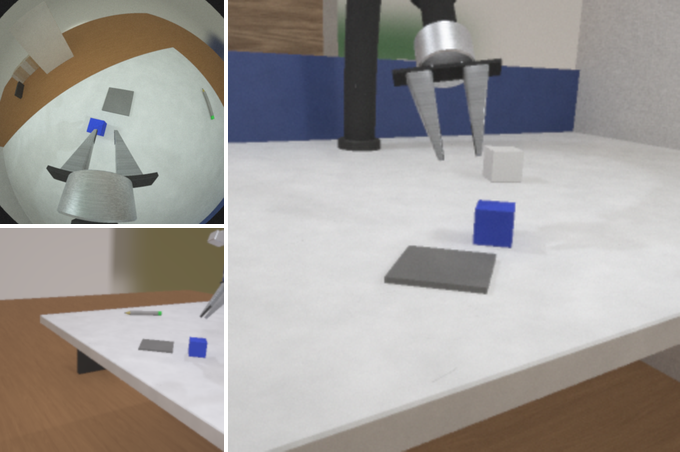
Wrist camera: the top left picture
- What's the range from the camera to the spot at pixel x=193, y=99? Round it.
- 25 cm
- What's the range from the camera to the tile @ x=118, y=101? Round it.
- 28 cm
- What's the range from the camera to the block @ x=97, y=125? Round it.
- 23 cm
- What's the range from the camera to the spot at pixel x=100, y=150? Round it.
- 25 cm
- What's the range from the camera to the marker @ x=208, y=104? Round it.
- 22 cm
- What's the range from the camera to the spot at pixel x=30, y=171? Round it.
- 24 cm
